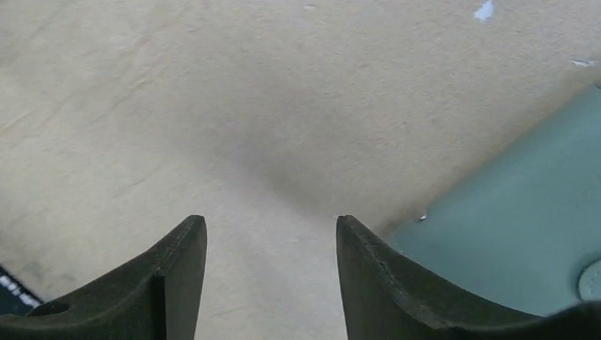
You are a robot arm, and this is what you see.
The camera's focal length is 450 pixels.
Compare the depth of the spot at (426, 220) and the spot at (416, 269). Which is farther? Reply in plain English. Answer: the spot at (426, 220)
Give me the depth of the spot at (266, 51). Reply in plain English. Answer: I'd say 0.170 metres.
Find the distance between the spot at (383, 209) and the camera. Reply in plain English. Answer: The spot at (383, 209) sits about 0.179 metres away.
